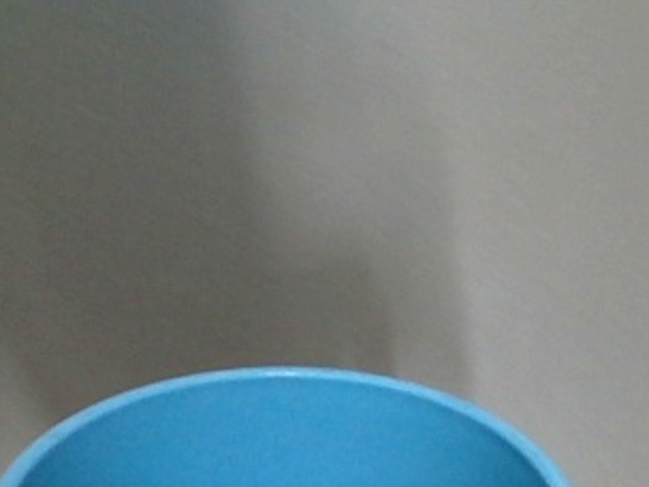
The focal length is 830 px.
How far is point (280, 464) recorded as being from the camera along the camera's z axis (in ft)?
0.47

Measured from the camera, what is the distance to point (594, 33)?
20.8cm

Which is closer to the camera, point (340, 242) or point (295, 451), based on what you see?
point (295, 451)

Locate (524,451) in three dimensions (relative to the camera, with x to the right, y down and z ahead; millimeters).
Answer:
(32, 33, 127)

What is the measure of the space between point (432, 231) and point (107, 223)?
0.258 ft

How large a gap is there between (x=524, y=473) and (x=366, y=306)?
0.264 feet

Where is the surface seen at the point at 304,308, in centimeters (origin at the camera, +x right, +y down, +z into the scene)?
(-0.5, 1.6, 20.0)

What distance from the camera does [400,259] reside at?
205 millimetres

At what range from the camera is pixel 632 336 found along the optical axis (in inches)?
8.21

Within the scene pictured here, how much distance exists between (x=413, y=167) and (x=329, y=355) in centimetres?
5.0

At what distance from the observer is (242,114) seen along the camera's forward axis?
7.95 inches

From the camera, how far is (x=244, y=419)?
0.14 metres

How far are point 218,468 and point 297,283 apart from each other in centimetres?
6.9

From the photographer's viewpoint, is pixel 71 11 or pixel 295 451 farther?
pixel 71 11

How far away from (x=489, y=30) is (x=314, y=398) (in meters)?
0.11

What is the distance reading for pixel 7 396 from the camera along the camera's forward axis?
0.20 m

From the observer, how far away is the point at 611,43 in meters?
0.21

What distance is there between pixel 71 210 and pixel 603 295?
5.23 inches

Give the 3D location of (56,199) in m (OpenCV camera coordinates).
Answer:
(-0.063, -0.010, 0.201)

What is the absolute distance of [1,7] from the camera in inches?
7.86

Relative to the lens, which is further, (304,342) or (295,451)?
(304,342)
